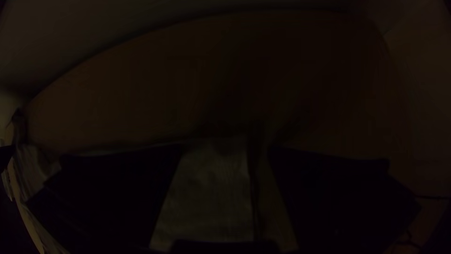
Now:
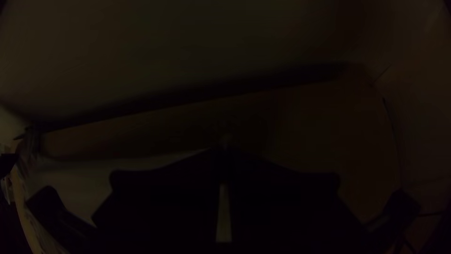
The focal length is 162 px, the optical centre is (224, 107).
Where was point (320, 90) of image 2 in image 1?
[318, 18]
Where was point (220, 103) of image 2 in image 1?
[198, 24]
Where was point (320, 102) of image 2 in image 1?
[320, 29]
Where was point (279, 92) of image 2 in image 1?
[270, 13]
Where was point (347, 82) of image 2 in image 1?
[349, 18]
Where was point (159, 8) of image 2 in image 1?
out of view
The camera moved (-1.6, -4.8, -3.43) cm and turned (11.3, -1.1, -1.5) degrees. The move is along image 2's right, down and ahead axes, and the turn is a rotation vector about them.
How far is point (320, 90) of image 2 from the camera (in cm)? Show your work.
In image 1: (318, 18)
Lens distortion: too large to triangulate
Estimated depth ≈ 19.4 cm
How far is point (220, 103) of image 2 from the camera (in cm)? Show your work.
In image 1: (198, 24)
Lens distortion: too large to triangulate
Estimated depth ≈ 18.8 cm
